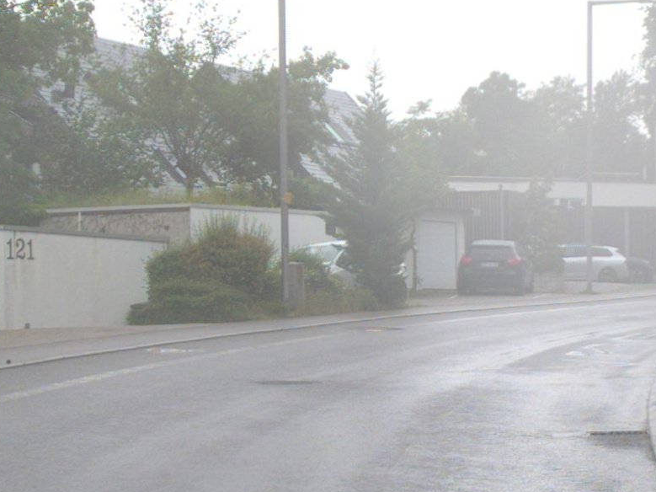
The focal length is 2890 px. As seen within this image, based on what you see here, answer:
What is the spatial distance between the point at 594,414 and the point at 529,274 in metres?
50.2

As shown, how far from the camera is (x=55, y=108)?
65.3 metres

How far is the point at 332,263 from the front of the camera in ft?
192

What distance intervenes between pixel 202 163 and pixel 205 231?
12.5 metres

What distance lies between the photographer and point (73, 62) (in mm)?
68397

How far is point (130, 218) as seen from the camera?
63872 millimetres

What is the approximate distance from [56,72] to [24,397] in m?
42.0

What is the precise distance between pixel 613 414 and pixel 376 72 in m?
50.5

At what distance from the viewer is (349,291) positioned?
58.2m

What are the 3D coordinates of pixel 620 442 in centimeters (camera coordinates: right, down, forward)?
(230, 154, 2273)

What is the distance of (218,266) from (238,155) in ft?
60.4

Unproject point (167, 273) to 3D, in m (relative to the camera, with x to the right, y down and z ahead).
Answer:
(-3.46, 0.58, 62.02)

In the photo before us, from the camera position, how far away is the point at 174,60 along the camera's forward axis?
74.1 m

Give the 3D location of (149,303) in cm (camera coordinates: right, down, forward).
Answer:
(-381, 122, 6150)

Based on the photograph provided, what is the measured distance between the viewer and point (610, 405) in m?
27.8

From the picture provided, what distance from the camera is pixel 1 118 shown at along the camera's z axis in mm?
69085

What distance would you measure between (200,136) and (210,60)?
2017 millimetres

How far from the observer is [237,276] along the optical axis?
179 feet
